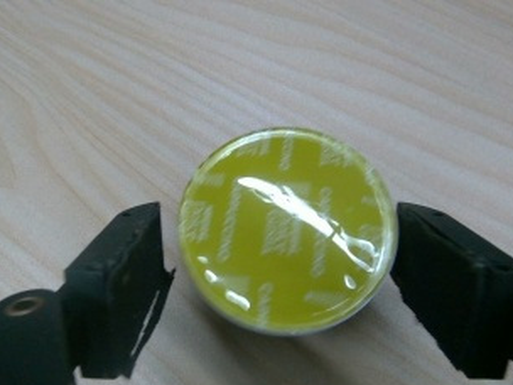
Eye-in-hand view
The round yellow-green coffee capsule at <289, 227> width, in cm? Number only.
4.6
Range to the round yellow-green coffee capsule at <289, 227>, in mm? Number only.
78
